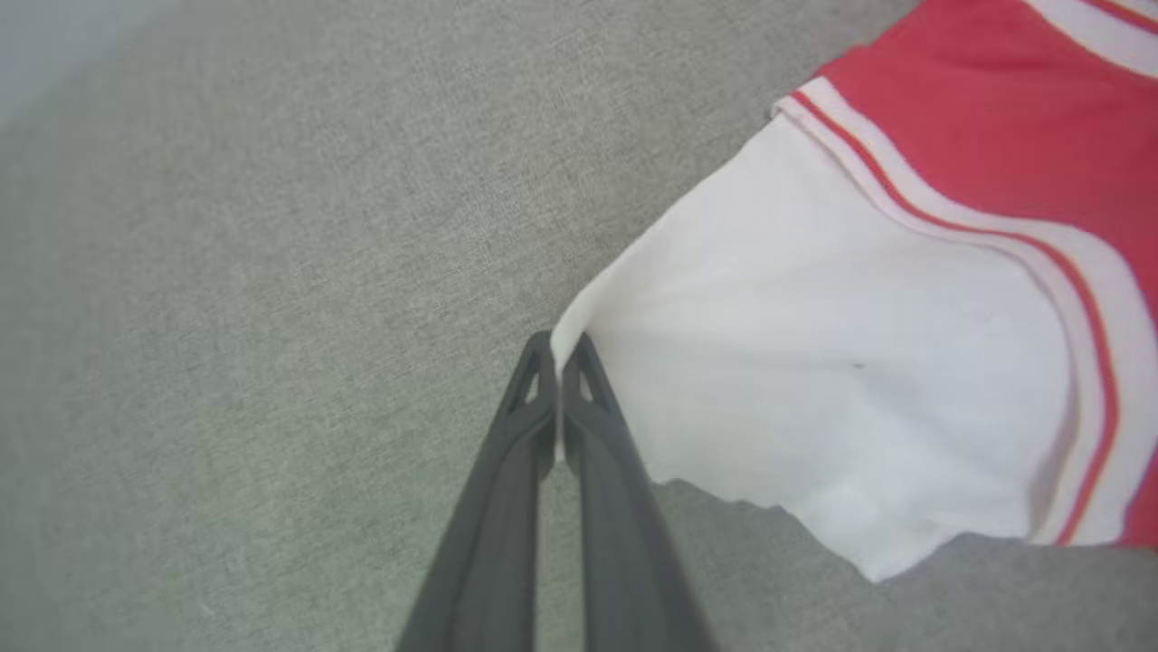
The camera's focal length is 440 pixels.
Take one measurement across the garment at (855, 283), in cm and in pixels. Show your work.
Real size ≈ 15.7 cm
Edges: (855, 50), (855, 563)
Size in the image = 563 − 50 = 513 px
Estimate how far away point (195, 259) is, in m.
0.164
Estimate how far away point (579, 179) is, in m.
0.146
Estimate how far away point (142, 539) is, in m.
0.150
